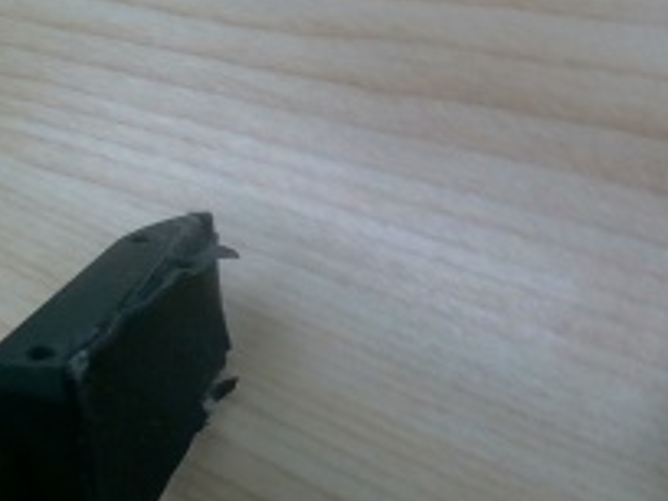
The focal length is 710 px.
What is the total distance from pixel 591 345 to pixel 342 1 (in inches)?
2.82

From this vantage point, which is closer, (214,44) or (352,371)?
(352,371)

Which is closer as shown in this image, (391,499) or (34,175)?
(391,499)

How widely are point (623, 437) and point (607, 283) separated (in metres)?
0.022

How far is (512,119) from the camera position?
0.112 metres

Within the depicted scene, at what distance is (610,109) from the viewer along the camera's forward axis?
0.110 m

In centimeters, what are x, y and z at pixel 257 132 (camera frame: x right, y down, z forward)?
(-1.2, -1.9, 11.7)

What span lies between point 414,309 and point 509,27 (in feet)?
0.170

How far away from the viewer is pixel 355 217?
0.362ft

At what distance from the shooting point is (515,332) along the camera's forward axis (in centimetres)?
10.1

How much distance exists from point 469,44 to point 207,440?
0.074 metres

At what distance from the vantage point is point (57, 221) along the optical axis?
117mm

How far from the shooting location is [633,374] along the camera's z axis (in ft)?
0.318

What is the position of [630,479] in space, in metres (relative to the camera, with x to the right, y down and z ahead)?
(0.040, 0.031, 0.093)

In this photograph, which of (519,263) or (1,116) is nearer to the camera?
(519,263)

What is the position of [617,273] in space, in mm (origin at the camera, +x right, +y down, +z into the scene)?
(42, 4, 102)

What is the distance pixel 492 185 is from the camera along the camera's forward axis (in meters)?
0.109

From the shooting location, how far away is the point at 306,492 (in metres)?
0.099

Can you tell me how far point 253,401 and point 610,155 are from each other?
0.215 ft

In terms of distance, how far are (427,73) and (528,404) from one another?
5.6 centimetres

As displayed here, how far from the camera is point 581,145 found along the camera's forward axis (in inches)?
4.28
